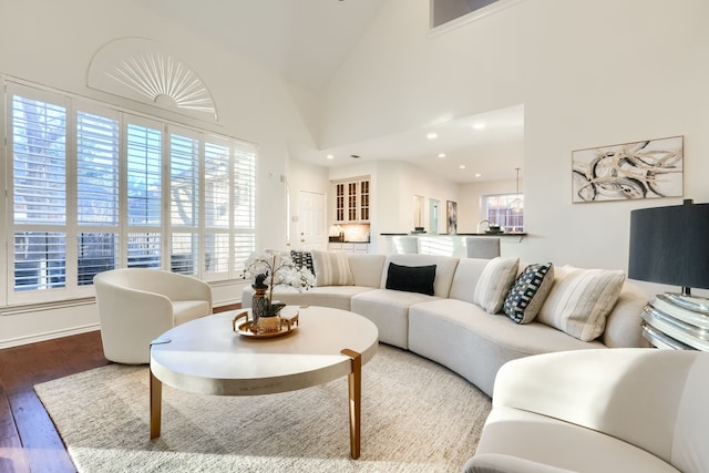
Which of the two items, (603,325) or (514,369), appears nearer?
(514,369)

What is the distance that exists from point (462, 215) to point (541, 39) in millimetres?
6754

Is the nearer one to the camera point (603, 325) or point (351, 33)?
point (603, 325)

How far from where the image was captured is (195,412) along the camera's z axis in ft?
6.18

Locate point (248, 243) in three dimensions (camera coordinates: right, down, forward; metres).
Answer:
(-1.73, 0.11, 5.18)

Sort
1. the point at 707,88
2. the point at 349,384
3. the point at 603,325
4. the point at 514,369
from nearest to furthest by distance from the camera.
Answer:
the point at 514,369 < the point at 349,384 < the point at 603,325 < the point at 707,88

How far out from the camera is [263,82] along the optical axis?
537 cm

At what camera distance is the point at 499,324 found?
2211mm

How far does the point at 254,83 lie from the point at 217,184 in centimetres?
186

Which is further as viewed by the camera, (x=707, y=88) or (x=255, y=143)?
(x=255, y=143)

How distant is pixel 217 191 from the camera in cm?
473

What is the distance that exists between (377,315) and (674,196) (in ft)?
10.7

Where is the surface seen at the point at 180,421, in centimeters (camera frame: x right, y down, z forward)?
(-99, 105, 180)

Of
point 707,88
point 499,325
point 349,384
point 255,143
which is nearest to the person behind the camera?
point 349,384

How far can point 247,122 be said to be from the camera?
16.8 feet

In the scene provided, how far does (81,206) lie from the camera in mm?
3398

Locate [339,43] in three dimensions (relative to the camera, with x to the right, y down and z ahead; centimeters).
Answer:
(-27, -344, 565)

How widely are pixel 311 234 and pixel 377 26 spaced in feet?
14.2

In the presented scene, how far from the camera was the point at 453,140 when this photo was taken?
557 centimetres

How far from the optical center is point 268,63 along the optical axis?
536cm

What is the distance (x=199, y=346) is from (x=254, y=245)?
12.2 ft

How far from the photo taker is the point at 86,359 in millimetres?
2721

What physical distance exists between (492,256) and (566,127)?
177 centimetres
